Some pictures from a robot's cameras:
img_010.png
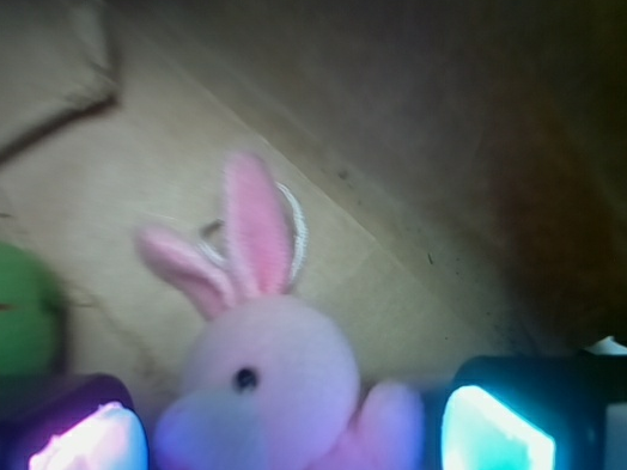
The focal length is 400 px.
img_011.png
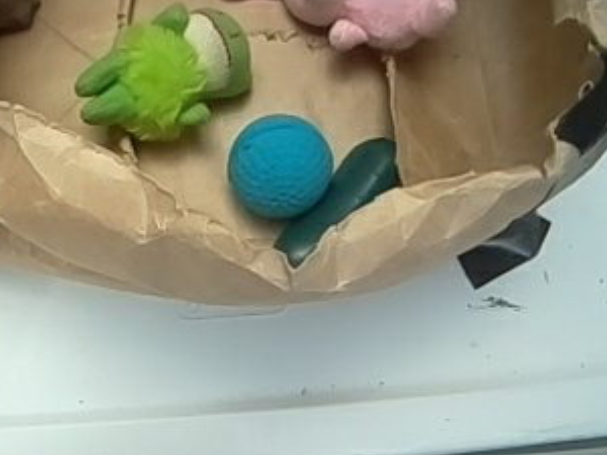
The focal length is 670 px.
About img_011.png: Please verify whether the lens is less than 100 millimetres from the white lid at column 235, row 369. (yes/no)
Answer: No
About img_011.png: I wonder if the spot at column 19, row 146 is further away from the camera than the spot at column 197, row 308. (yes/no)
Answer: No
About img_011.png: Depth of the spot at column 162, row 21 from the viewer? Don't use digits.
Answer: Two hundred sixty-eight millimetres
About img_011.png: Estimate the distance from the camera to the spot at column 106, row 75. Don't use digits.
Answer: Two hundred fifty-five millimetres
